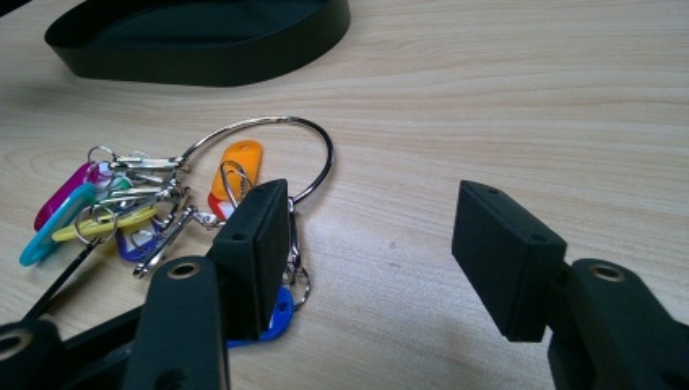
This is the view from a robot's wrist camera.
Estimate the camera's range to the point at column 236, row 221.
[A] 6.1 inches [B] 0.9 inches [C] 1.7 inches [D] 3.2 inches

D

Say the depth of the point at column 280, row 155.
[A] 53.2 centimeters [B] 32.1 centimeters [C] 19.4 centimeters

C

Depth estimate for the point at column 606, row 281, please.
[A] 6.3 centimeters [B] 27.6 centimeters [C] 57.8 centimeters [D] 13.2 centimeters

A

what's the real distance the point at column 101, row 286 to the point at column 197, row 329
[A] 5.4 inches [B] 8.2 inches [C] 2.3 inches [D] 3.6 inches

A

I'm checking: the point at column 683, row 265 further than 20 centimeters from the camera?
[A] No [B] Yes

A

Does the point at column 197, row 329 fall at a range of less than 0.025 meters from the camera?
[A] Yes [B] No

B

